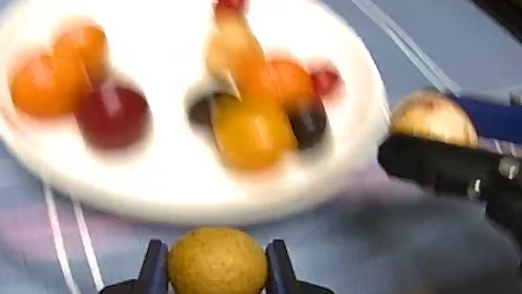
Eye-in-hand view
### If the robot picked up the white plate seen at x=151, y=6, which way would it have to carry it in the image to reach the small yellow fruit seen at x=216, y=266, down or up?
Down.

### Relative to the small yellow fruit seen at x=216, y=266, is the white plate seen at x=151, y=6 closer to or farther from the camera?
Farther.

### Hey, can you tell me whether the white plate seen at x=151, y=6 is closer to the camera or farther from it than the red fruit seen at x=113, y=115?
Farther.

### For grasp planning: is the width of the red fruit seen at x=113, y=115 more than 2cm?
Yes.

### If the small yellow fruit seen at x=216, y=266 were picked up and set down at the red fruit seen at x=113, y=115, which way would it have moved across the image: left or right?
Left.

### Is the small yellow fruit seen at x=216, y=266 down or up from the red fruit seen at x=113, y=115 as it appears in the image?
Down.

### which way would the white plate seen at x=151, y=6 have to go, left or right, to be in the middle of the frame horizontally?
Right.

